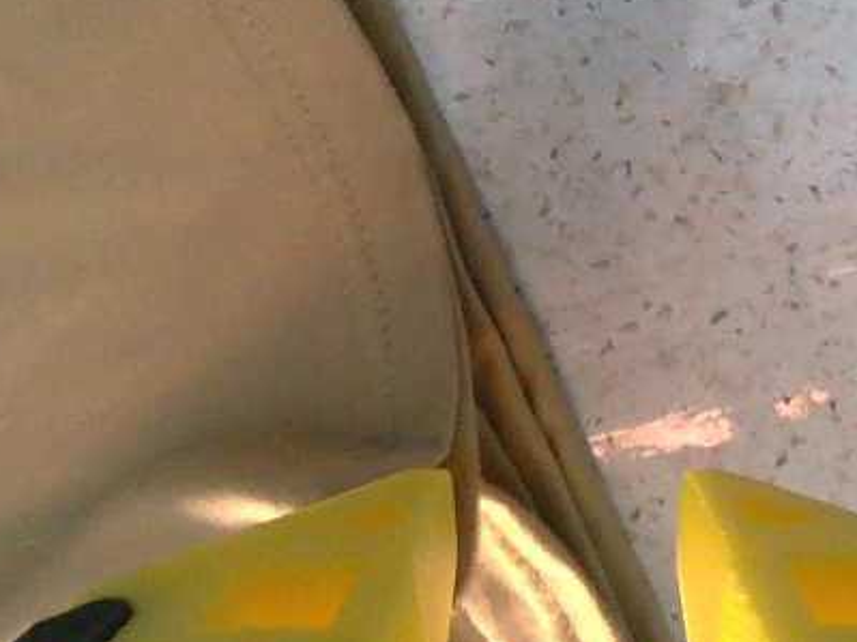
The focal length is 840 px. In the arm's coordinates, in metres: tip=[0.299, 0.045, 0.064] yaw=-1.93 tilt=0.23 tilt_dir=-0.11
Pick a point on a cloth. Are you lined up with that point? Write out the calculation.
Cloth: pixel (121, 256)
Where the gripper would land: (582, 321)
Error right in the picture ≈ -0.081 m
Error up in the picture ≈ 0.012 m
Picture right, in the arm's axes = (cos(yaw), sin(yaw)) = (cos(-1.93), sin(-1.93)) = (-0.352, -0.936)
Picture up, in the arm's axes = (-sin(yaw), cos(yaw)) = (0.936, -0.352)
Move = error right × picture right + error up × picture up = -0.081 × (-0.352, -0.936) + 0.012 × (0.936, -0.352) = (0.040, 0.072) m
Target = tip + move = (0.299, 0.045) + (0.040, 0.072) = (0.339, 0.117) m
Length of the move = √(0.040² + 0.072²) = 0.082 m
Lined up (within 0.02 m)? 0.082 ≥ 0.02, so no
